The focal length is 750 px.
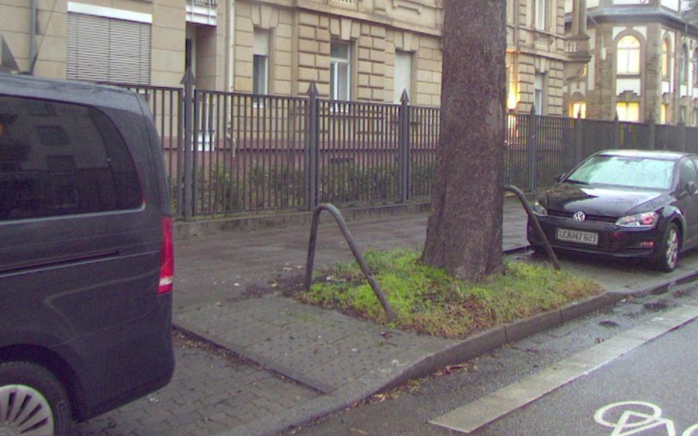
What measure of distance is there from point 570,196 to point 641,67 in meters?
35.1

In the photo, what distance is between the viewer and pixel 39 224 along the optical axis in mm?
3109

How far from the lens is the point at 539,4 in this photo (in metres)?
30.3

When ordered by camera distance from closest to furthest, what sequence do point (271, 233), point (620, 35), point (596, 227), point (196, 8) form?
point (596, 227)
point (271, 233)
point (196, 8)
point (620, 35)

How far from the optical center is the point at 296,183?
11975mm

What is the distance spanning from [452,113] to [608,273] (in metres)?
3.28

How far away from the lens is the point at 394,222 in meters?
12.2

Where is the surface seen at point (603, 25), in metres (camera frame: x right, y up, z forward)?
(13.60, 10.03, 41.54)

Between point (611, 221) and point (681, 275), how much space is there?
951 mm

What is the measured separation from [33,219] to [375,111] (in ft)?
64.2

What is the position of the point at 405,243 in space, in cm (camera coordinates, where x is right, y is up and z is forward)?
(64, -27, 904)

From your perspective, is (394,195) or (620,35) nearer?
(394,195)

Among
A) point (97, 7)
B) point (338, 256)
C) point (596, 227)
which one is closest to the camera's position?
point (338, 256)

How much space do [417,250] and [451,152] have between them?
163 cm

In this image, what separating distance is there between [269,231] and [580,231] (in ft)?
13.4

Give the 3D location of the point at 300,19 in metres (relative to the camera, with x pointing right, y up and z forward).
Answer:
(-1.28, 5.10, 19.69)

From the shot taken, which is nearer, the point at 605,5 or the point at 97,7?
the point at 97,7

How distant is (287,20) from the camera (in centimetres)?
1959

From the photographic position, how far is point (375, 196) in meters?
13.9

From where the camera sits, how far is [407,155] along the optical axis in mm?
14029

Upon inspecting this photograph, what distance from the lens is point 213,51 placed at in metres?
17.8

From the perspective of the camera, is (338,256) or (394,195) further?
(394,195)

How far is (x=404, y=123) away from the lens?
1385cm
